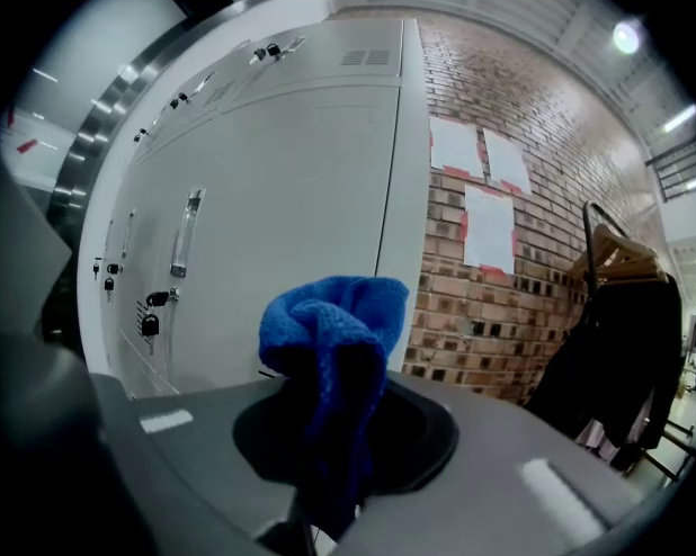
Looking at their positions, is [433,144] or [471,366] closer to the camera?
[471,366]

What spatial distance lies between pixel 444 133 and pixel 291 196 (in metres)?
0.800

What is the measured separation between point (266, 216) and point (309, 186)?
0.148ft

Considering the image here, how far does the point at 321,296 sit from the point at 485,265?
24.23 inches

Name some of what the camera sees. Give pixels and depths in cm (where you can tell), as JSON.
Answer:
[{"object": "cabinet", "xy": [293, 196], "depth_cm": 13.3}, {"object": "cloth", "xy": [327, 332]}]

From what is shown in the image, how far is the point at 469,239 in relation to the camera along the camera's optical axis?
49.3 cm

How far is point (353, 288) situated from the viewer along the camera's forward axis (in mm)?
100

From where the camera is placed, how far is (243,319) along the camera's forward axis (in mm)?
134

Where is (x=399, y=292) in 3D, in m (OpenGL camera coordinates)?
(0.030, -0.008, -0.096)

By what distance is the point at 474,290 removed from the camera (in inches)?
18.99

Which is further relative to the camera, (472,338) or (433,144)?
(433,144)

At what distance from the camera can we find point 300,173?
0.439 feet

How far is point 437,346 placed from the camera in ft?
1.619

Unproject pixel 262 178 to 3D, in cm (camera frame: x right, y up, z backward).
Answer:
(-8.1, 9.5, -14.0)

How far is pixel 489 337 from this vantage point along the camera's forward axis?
18.31 inches

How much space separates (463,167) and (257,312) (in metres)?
0.781

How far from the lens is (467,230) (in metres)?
0.495

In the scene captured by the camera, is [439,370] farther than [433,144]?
No
